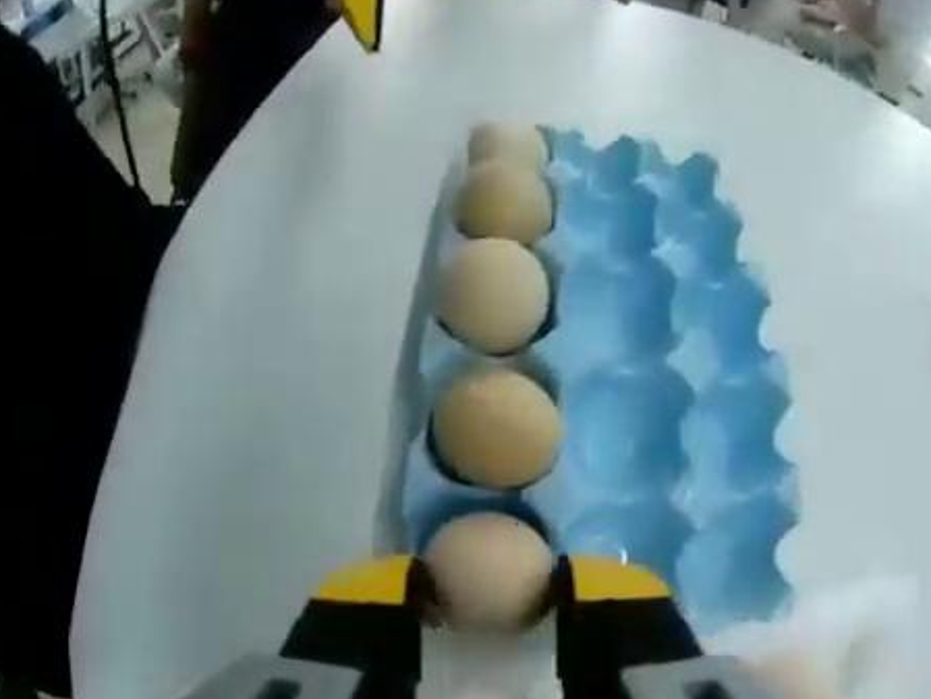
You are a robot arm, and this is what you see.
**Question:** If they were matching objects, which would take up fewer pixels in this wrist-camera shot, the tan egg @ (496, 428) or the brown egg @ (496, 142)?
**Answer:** the brown egg

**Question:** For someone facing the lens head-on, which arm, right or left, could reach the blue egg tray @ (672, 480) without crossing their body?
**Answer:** left

